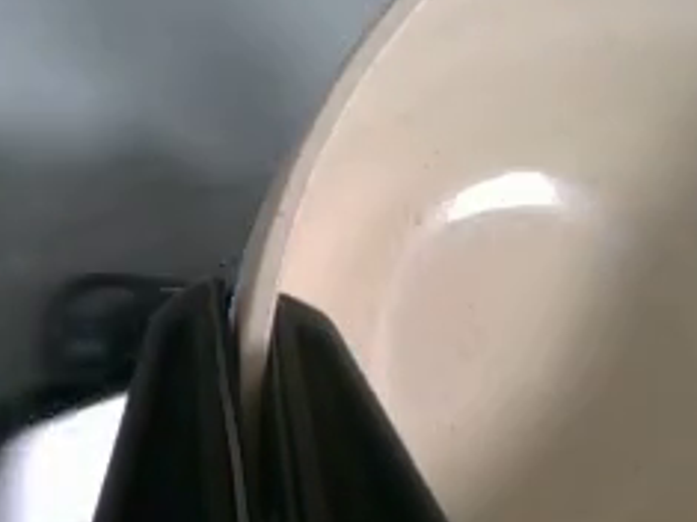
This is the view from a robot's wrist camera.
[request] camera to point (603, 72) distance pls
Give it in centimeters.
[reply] 17.3 cm
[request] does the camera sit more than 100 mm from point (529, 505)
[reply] yes
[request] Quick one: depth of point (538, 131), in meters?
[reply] 0.178 m
